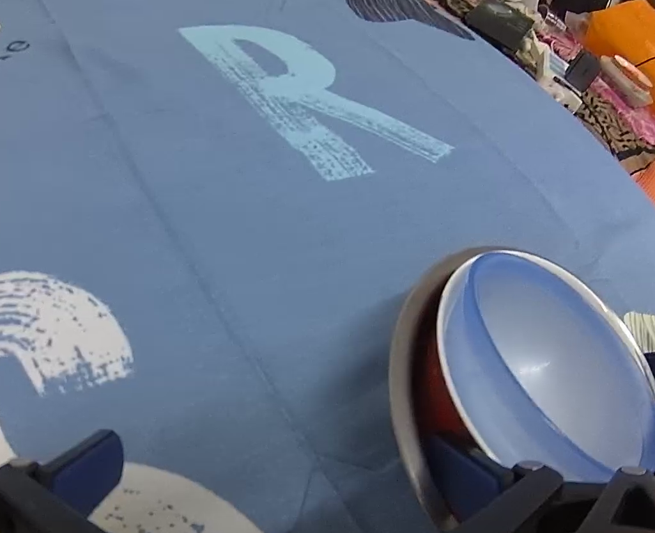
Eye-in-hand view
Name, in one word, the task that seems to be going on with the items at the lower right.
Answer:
Stacking
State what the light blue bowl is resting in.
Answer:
Other nested bowls
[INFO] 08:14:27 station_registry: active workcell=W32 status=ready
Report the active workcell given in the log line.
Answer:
The active workcell is W32.
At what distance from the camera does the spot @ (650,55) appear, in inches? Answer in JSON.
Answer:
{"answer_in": 35.6}
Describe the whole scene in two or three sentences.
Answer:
A blue cloth printed with large white and pale blue lettering covers most of the view. At the lower right, a light blue bowl sits nested with other bowls, including a metal one, near dark gripper fingers along the bottom edge. Assorted clutter, including something bright orange and patterned fabric, is visible in the upper right corner.
